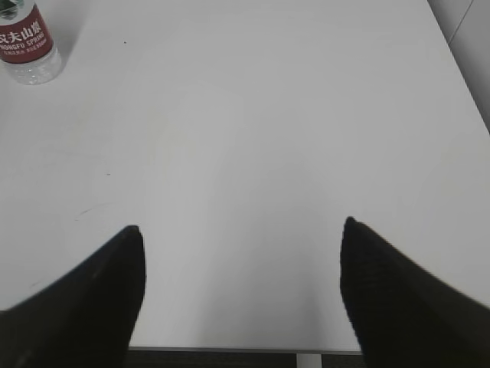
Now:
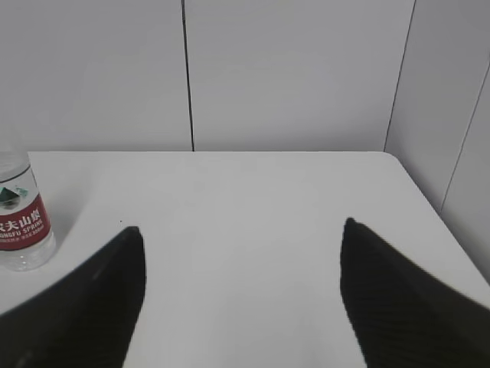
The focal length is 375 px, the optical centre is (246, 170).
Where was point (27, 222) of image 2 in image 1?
[29, 34]
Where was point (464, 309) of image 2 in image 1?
on the gripper
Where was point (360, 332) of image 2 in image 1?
on the gripper
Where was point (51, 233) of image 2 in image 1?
[55, 48]
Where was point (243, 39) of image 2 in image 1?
out of view
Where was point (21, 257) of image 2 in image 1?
[29, 70]
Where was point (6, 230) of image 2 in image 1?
[9, 42]
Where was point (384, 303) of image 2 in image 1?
on the gripper
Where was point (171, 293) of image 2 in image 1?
[178, 110]
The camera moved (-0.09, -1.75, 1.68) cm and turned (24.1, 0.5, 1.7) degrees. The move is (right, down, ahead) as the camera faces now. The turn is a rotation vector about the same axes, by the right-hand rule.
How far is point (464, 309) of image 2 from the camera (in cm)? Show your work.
In image 1: it moves with the camera, so can't triangulate
Depth by eye ≈ 7.3 cm
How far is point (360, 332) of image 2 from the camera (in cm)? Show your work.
In image 1: it moves with the camera, so can't triangulate
Depth by eye ≈ 10.6 cm
